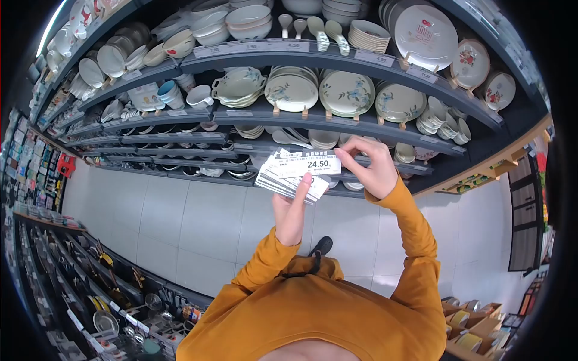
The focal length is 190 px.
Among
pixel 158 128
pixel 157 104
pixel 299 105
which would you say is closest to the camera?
pixel 299 105

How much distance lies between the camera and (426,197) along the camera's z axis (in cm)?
145.8

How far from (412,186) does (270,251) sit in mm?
1416

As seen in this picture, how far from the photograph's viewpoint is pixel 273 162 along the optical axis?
277 mm

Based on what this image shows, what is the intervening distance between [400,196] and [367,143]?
10.0 centimetres

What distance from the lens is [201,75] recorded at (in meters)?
0.746

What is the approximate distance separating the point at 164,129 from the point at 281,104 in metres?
0.749

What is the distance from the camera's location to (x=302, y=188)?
0.278 metres

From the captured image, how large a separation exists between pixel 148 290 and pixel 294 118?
194.0cm

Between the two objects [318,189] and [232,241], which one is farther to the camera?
[232,241]

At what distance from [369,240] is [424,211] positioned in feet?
2.505

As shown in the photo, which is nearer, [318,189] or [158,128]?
[318,189]

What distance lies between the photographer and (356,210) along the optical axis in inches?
60.02

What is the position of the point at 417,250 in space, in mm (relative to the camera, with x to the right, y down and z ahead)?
(295, 141, 291)

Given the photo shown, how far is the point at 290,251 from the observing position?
29.9cm

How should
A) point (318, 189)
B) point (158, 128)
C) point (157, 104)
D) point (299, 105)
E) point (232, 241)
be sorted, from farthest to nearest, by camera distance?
point (232, 241) → point (158, 128) → point (157, 104) → point (299, 105) → point (318, 189)

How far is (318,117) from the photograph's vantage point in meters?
0.638

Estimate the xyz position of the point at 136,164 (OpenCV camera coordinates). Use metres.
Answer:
(-1.515, -0.209, 1.533)

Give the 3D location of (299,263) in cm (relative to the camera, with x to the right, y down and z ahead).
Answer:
(6.9, 26.6, 57.8)

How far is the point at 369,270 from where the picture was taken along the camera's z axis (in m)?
1.356

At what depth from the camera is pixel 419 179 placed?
45.38 inches

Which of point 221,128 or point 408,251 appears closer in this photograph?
point 408,251

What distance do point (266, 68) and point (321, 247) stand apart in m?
1.306
